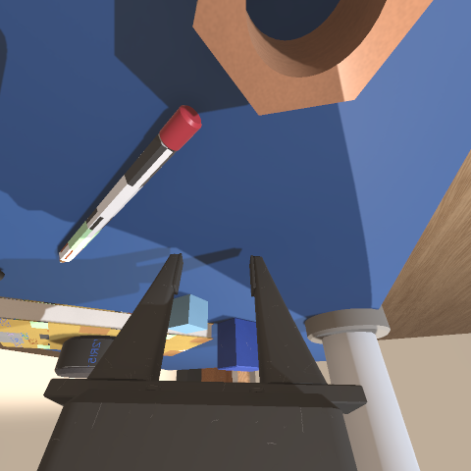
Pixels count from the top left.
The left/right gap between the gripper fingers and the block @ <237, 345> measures 1.7cm to the right.
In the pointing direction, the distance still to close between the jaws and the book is 0.8cm.
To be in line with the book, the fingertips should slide 14.1cm to the left.
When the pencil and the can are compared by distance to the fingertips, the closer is the pencil.
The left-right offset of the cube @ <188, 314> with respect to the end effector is 2.6cm to the left.
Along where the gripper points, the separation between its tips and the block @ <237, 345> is 1.1cm.
